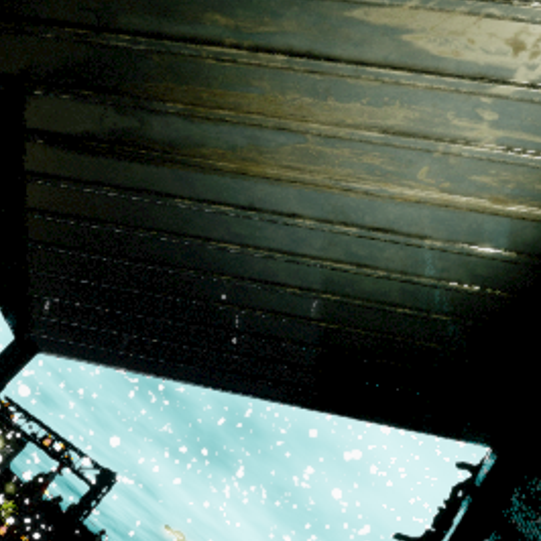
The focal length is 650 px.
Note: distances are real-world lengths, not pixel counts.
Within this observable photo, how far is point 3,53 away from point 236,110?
1.72 meters

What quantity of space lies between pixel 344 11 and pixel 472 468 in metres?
5.95

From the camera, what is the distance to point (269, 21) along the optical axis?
4340 millimetres

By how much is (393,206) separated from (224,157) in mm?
1348

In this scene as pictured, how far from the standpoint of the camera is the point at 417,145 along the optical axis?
15.9 ft

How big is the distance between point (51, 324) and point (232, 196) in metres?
3.55

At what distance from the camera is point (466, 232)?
540cm

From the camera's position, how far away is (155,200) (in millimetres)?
5759

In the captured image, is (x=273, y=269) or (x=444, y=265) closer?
(x=444, y=265)

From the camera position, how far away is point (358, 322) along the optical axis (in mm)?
6598

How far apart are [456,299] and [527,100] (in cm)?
205

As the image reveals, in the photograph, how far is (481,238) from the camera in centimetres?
543

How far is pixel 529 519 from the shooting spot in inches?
202

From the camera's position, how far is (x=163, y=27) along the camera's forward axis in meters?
4.49

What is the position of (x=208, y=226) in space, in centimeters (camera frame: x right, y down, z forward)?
(-57, -36, 590)

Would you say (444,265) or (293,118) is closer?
(293,118)

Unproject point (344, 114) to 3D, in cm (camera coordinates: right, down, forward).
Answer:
(47, -100, 476)

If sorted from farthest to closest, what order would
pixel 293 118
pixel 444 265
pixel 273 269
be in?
1. pixel 273 269
2. pixel 444 265
3. pixel 293 118

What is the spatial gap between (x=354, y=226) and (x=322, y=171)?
622mm

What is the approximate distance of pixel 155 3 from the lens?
4.37 meters

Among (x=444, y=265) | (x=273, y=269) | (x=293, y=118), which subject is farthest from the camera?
(x=273, y=269)

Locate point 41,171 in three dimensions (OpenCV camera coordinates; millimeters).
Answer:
(-2001, -833, 5741)
